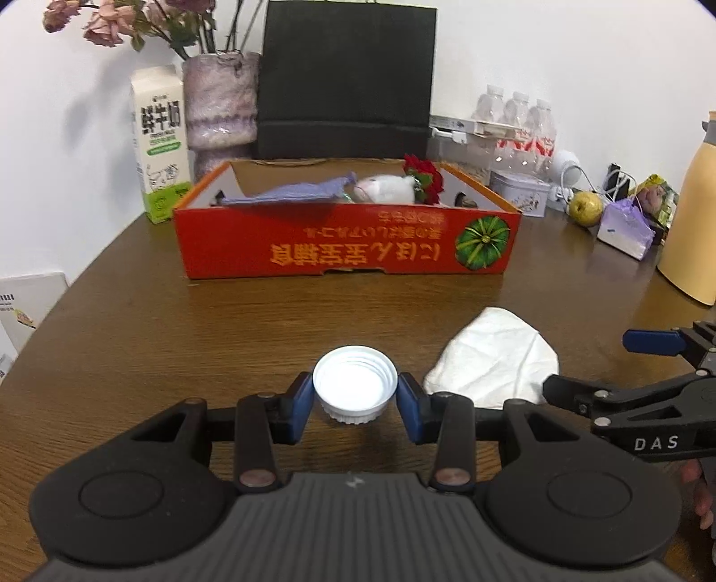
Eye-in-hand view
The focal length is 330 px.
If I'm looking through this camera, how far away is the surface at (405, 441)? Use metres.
0.163m.
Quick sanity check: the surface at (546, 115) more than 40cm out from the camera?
Yes.
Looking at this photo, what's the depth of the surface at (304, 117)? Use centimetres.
42.0cm.
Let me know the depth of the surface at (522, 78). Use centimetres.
49.4cm.
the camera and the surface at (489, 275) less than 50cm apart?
Yes.
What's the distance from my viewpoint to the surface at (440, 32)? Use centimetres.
44.1cm.
